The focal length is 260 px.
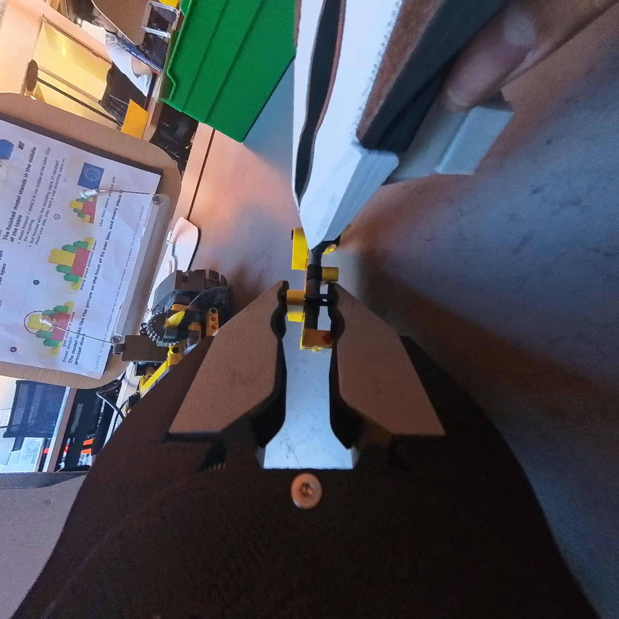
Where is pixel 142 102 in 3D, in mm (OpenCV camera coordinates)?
(-1417, -1758, 2201)

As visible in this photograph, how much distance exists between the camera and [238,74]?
29.4 centimetres

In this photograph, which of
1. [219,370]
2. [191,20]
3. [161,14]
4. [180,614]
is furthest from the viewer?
[161,14]

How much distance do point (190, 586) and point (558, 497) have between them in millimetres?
105

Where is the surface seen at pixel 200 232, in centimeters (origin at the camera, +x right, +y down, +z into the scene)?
(-18.0, -12.6, 42.7)

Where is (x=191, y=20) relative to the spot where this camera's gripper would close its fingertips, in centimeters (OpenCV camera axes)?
(-11.3, -26.2, 9.6)

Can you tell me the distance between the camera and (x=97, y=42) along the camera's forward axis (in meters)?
4.781

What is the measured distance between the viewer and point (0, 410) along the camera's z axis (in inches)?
124.46

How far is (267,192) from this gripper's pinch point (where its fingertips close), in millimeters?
170

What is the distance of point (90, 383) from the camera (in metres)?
0.342

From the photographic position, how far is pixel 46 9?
432.9 centimetres

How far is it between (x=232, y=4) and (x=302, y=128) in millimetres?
278

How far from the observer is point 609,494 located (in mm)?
74

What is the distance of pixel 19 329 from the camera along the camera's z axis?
1.062 feet

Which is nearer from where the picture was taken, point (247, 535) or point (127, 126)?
point (247, 535)

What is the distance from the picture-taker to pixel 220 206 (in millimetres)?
377

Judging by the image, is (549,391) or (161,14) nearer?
(549,391)

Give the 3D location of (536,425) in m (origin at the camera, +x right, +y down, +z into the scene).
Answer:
(0.077, 0.039, 0.087)

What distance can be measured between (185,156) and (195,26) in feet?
6.457

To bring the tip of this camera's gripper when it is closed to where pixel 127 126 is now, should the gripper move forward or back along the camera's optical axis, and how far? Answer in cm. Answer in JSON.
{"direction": "forward", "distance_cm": 142.1}

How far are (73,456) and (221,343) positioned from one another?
92.24 inches

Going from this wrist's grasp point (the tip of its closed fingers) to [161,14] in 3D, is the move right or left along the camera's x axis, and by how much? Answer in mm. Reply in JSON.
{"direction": "left", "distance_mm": 826}

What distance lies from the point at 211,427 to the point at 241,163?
1.208 ft

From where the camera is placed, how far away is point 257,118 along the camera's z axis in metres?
0.338

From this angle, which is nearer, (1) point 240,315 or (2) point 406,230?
(1) point 240,315

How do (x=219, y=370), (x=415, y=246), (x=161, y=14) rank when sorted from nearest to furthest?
(x=219, y=370) < (x=415, y=246) < (x=161, y=14)

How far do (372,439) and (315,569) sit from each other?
0.100 ft
